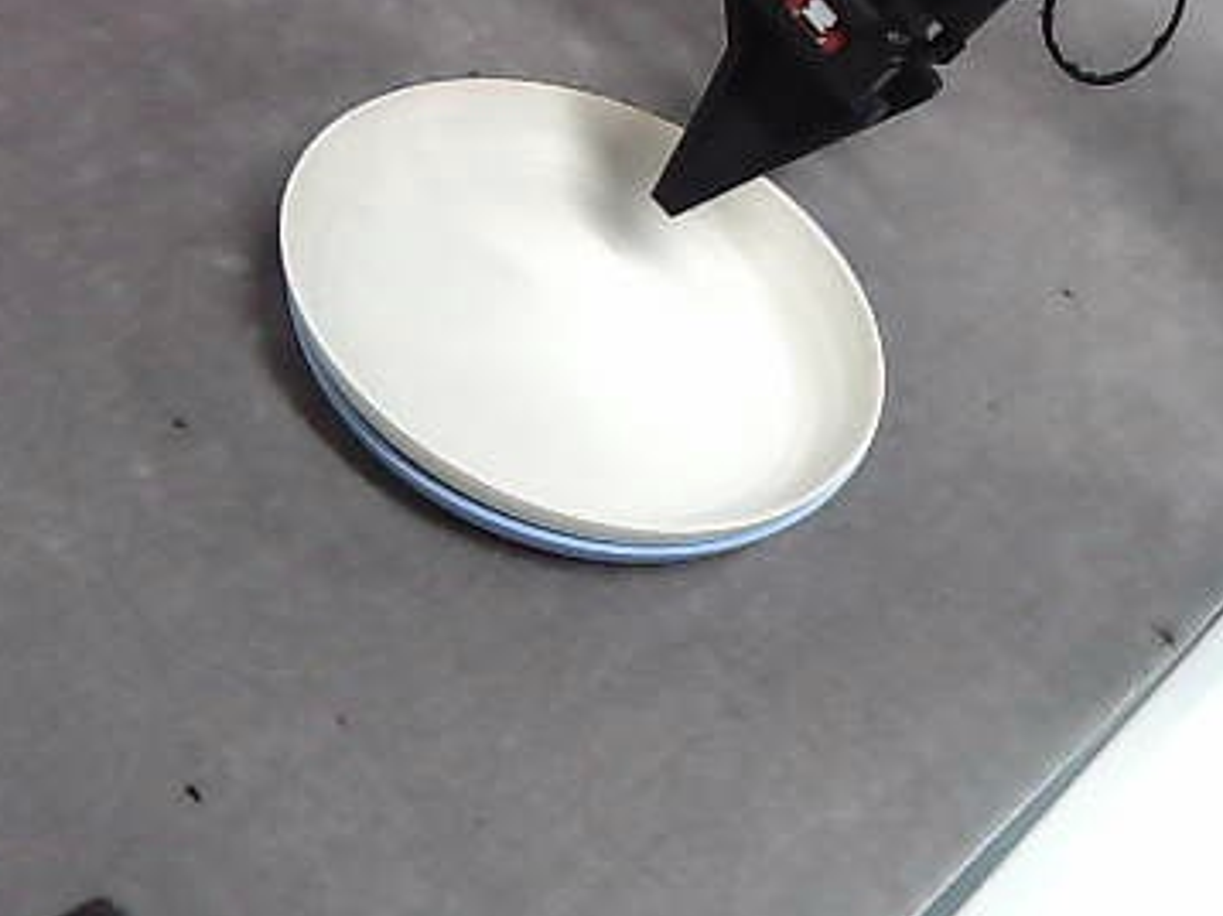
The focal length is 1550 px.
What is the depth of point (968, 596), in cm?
52.4
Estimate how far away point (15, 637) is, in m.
0.416
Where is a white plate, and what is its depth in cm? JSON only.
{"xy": [613, 370], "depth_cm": 52.1}
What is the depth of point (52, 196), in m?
0.505
